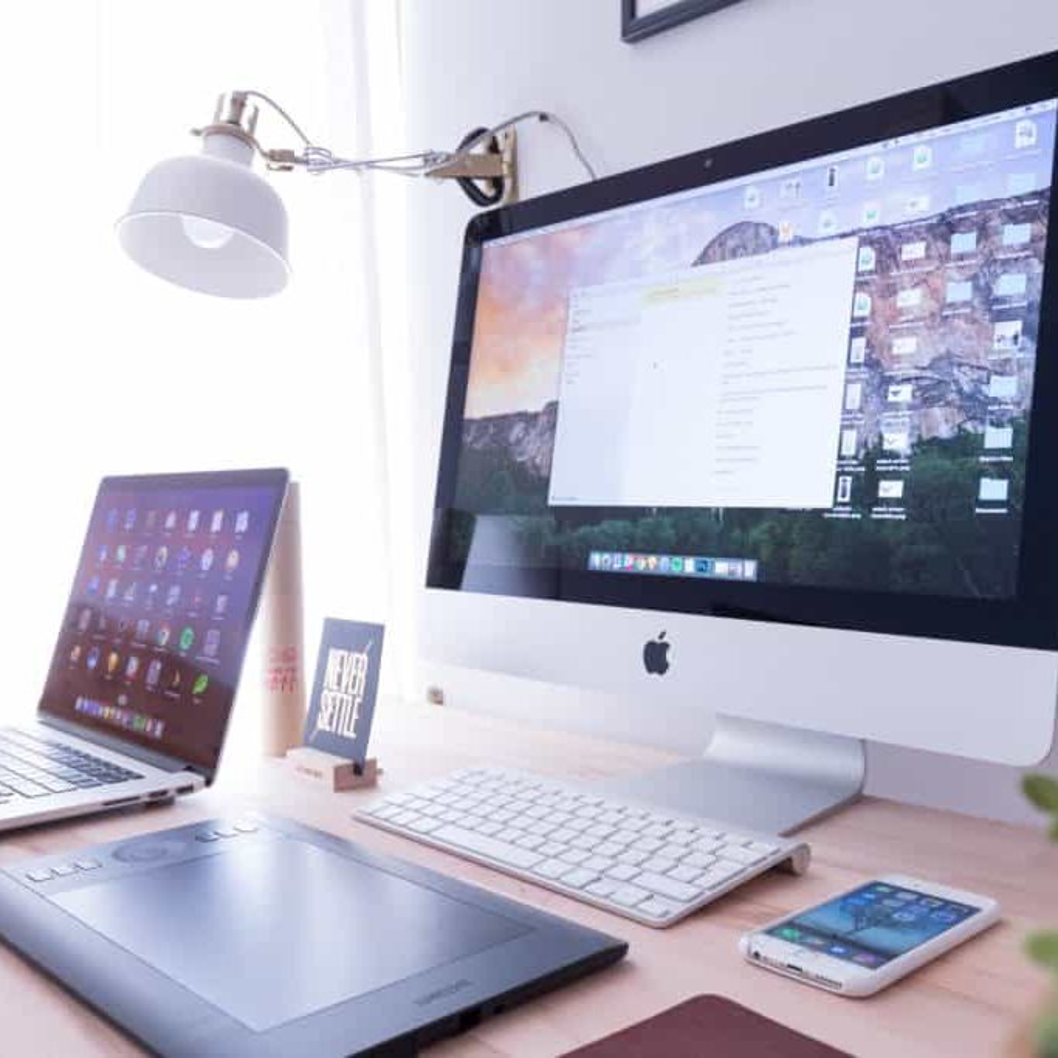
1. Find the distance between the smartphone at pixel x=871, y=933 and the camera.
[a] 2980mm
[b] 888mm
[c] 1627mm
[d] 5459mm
b
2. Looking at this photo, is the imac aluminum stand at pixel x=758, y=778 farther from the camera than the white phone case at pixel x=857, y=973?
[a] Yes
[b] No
a
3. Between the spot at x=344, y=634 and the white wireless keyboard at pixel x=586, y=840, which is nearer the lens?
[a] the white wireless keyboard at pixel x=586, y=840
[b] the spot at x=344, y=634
a
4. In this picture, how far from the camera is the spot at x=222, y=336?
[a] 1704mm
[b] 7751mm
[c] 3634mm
a
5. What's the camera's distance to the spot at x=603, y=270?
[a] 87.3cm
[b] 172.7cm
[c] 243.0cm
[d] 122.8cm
d
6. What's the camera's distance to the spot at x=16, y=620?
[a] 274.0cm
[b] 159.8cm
b
